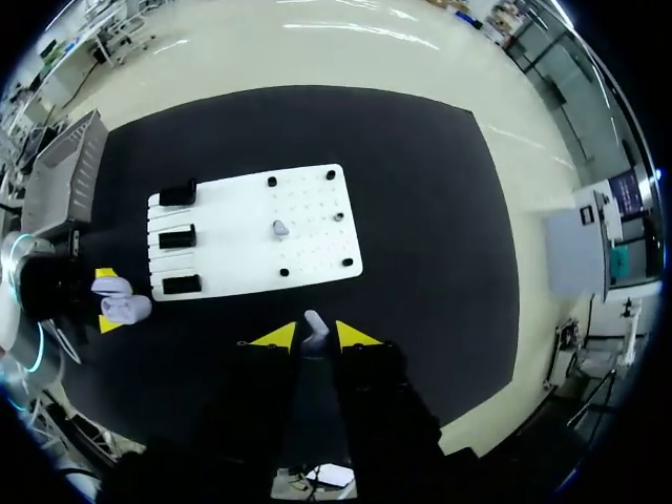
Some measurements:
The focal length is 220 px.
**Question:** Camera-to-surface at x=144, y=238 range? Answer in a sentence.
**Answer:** The depth is 0.252 m.

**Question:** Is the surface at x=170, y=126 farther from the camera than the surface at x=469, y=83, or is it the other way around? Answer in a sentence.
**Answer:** The surface at x=469, y=83 is further.

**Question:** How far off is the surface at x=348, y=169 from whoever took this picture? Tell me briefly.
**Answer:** Looks like 0.306 m.

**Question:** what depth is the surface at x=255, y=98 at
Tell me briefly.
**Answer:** About 0.309 m.

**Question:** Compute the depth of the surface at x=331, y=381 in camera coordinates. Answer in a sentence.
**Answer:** That's 0.261 m.

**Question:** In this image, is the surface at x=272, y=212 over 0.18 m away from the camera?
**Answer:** Yes.

